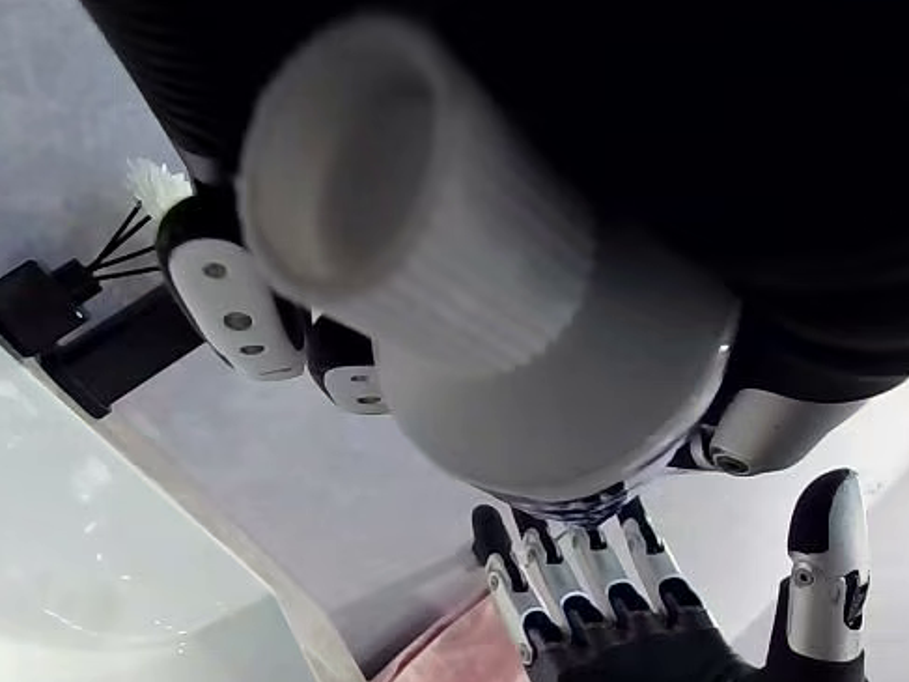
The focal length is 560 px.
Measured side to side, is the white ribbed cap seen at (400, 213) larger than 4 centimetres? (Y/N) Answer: N
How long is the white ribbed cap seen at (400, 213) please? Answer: ~4.3 centimetres
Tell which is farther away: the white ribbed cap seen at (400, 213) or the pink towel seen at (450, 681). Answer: the pink towel
